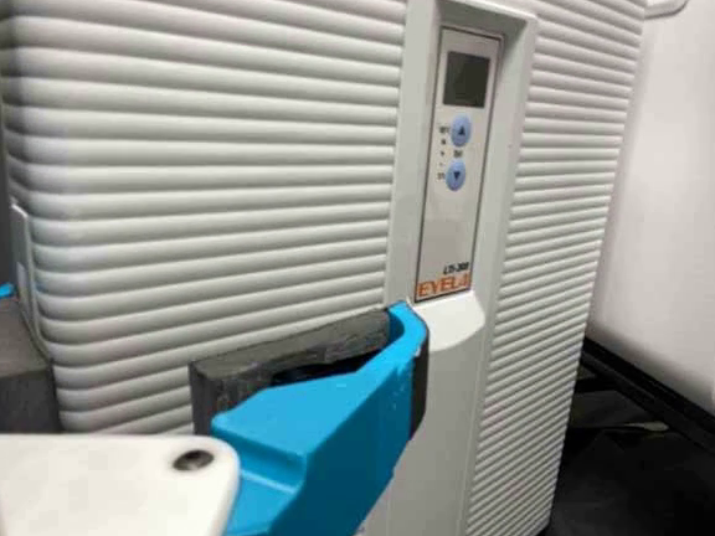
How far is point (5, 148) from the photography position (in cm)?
16.6

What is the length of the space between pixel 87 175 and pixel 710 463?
0.623 m

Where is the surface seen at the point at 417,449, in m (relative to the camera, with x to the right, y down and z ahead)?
(0.030, 0.090, 0.277)

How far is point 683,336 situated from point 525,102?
194 mm

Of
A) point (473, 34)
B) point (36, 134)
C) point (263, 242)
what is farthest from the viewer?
point (473, 34)

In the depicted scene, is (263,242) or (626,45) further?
(626,45)

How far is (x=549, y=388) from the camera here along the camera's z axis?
0.363 metres

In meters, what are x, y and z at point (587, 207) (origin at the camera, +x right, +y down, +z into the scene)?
(0.137, -0.036, 0.332)

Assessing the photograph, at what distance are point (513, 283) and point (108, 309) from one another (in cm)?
20.6

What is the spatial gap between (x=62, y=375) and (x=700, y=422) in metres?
0.371

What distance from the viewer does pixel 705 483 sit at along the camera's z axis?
52.2 centimetres

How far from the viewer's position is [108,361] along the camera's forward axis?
0.558 feet

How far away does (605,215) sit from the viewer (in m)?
0.350

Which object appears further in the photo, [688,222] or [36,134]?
[688,222]

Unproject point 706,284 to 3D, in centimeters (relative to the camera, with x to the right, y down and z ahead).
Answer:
(20.5, 1.0, 32.7)

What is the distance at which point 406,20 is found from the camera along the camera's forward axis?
0.666 feet

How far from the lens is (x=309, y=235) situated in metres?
0.202

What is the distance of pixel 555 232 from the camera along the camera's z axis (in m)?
0.314

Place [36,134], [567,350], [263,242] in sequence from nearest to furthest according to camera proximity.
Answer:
[36,134] < [263,242] < [567,350]

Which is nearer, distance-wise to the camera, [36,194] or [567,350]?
[36,194]

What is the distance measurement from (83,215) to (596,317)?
1.202 ft

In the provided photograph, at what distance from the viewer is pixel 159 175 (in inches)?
6.44

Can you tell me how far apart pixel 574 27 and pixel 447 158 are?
0.103m
